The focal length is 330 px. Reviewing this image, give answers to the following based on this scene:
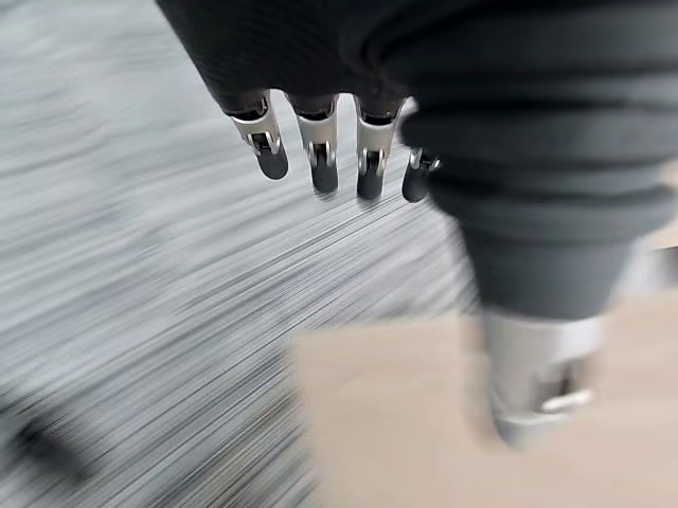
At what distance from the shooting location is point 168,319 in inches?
21.54

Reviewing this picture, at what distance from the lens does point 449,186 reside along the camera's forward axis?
0.211 ft

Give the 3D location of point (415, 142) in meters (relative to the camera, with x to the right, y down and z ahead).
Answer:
(0.014, -0.026, 0.067)

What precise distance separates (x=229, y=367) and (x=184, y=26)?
0.58 m

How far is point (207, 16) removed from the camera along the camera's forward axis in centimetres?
6.4

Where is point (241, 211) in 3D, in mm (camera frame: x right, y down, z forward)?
(-207, -119, 644)

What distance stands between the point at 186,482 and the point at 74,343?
270 millimetres

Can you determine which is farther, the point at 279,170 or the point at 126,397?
the point at 126,397

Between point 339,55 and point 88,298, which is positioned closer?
point 339,55

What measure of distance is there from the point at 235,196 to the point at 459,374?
1.767ft

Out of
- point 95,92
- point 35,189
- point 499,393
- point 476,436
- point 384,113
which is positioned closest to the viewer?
point 499,393

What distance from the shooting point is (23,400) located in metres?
0.44

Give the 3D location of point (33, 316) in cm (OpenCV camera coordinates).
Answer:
(-44.3, 6.3, 46.6)

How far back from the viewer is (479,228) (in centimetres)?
6.0

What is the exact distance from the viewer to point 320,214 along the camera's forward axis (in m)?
0.73

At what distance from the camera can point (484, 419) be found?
0.11 m

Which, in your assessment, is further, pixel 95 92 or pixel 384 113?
pixel 95 92

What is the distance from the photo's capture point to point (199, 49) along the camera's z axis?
7.5 cm

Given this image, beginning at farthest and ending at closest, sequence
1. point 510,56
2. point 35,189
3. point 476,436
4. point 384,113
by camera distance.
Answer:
point 35,189 → point 476,436 → point 384,113 → point 510,56

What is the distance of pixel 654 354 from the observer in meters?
0.19

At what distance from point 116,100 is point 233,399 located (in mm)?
561

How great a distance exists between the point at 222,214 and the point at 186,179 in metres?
0.09

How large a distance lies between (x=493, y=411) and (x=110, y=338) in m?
0.57
